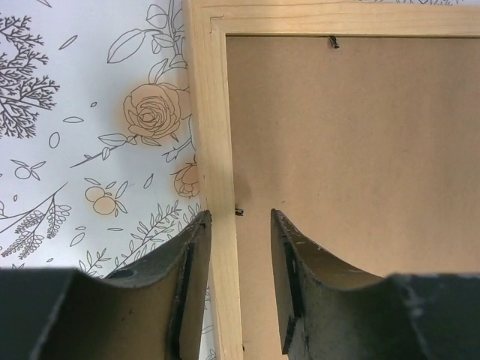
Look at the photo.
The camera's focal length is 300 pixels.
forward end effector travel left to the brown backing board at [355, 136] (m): 0.057
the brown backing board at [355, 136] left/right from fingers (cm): right by 7.2
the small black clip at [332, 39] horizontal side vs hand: right
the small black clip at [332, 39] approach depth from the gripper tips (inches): 3.1
